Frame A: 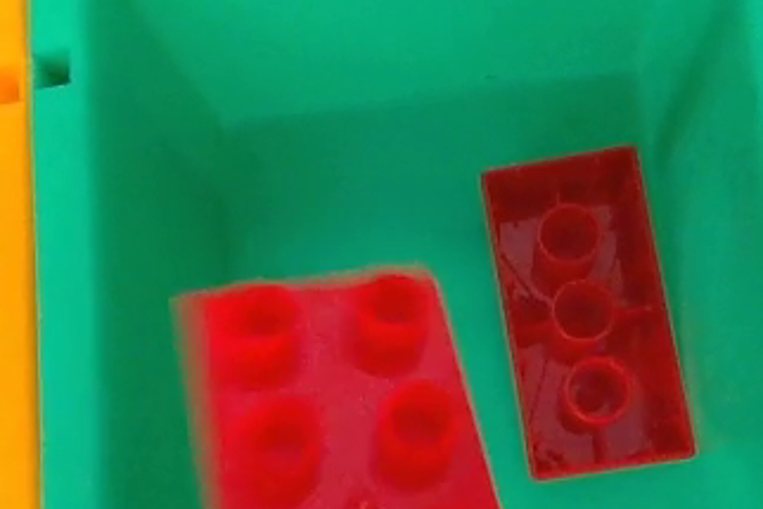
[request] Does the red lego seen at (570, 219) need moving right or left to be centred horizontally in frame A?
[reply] left
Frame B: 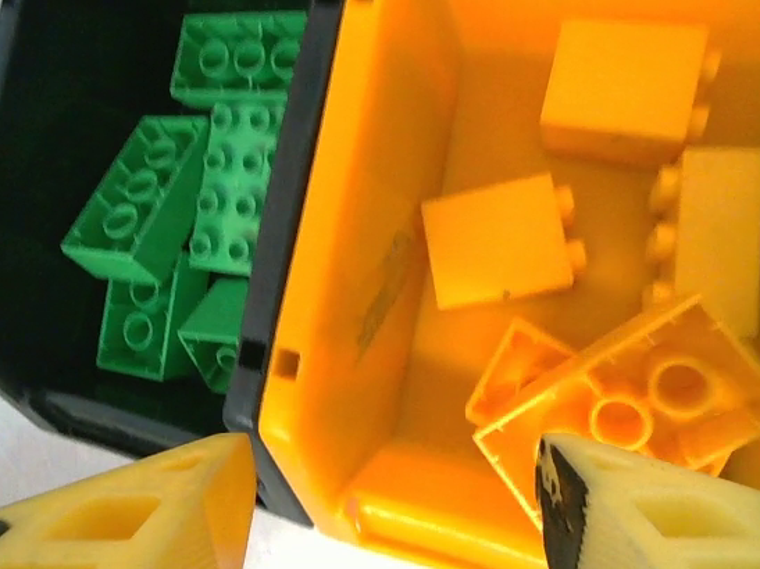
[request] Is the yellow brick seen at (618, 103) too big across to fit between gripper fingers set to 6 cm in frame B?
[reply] no
